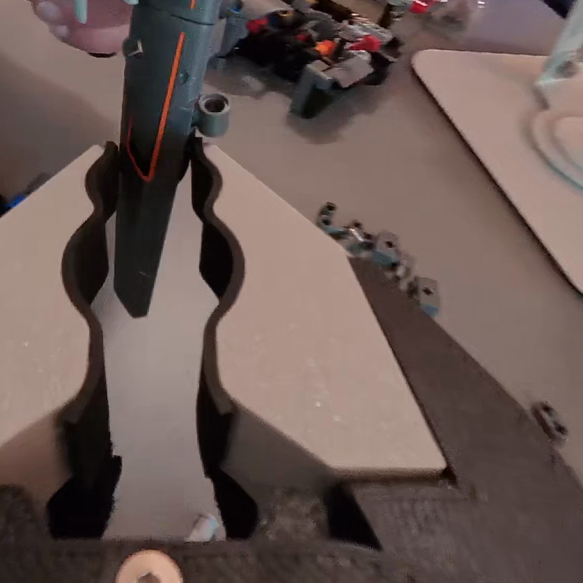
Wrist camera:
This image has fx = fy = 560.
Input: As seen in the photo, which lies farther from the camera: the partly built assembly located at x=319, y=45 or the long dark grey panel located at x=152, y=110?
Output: the partly built assembly
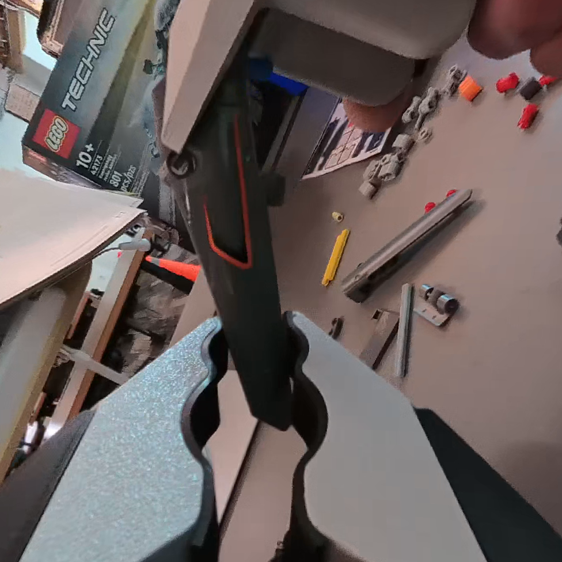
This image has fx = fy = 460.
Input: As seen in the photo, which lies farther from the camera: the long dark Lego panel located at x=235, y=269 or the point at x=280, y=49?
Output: the point at x=280, y=49
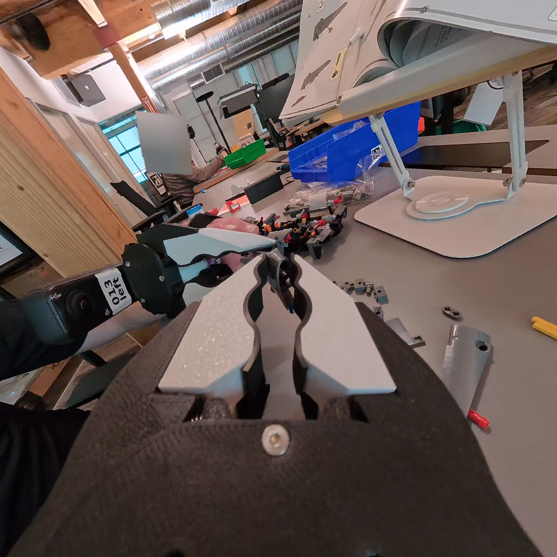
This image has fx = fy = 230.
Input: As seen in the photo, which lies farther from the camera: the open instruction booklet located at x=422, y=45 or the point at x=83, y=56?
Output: the point at x=83, y=56
